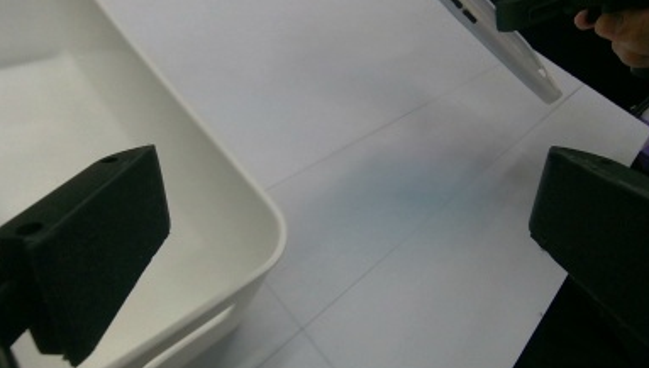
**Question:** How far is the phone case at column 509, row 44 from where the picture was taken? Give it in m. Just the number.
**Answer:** 0.215

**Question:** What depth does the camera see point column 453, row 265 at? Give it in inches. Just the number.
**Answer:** 10.9

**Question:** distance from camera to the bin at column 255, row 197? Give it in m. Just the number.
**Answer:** 0.154

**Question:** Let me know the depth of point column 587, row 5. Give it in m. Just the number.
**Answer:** 0.245

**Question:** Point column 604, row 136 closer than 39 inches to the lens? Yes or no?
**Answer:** Yes.

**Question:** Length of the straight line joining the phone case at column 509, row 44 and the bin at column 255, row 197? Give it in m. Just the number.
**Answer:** 0.174

